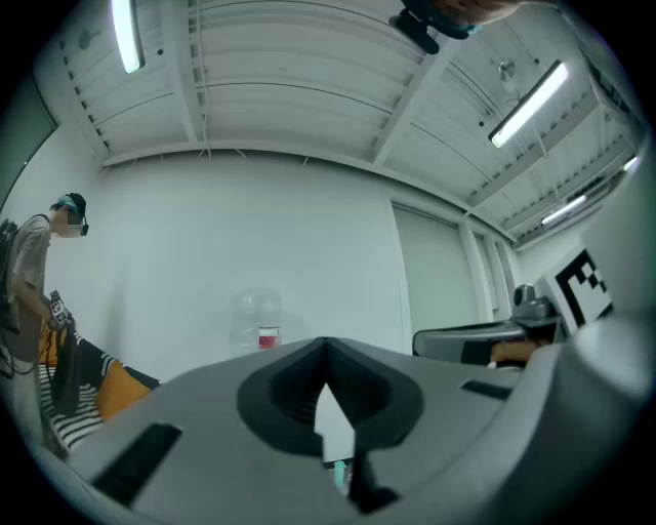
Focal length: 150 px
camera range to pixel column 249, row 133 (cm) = 117.0
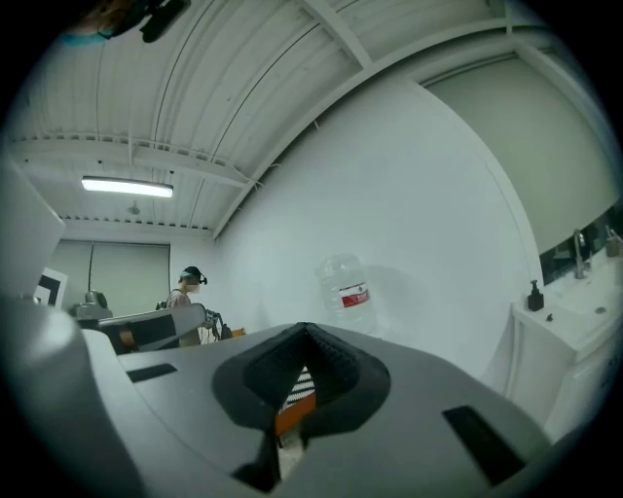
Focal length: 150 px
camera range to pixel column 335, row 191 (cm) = 111.0
